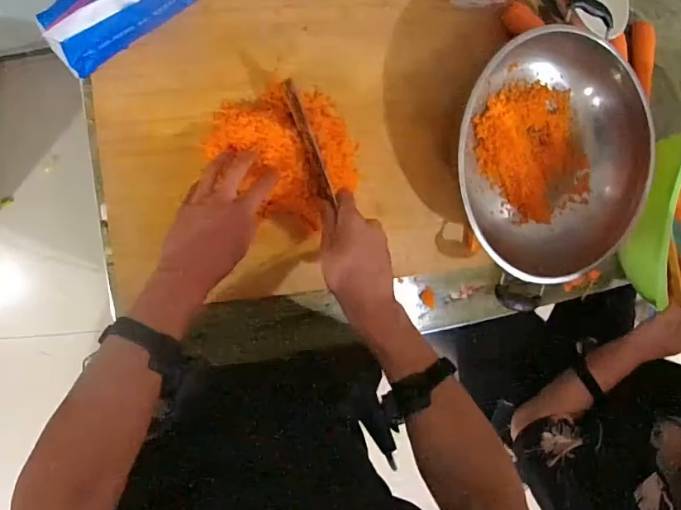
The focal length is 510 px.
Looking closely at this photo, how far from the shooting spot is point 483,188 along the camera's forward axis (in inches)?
29.11

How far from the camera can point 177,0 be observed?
49.4 centimetres

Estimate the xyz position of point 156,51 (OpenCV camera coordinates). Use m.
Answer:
(-0.216, -0.252, 0.559)

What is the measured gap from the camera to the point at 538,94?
719 millimetres

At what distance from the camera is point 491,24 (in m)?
0.67

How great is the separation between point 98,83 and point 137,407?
0.40 m

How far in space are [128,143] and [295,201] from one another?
0.22m

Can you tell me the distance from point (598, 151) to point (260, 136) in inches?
21.83

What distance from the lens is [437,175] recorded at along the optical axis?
28.33 inches

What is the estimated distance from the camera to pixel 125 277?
2.020 feet

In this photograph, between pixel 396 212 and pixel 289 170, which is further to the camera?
pixel 396 212

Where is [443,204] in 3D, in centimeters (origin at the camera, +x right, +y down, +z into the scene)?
(15.4, -7.2, 73.8)

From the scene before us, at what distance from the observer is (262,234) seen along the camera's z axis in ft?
2.18

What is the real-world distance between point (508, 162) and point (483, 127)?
69 mm

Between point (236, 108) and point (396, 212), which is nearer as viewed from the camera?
point (236, 108)

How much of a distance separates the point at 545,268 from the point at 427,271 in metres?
0.22

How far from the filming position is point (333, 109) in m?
0.63

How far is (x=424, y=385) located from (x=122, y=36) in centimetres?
49.2

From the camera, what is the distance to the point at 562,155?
753mm

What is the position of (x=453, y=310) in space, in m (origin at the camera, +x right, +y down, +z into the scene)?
(0.188, 0.090, 0.817)
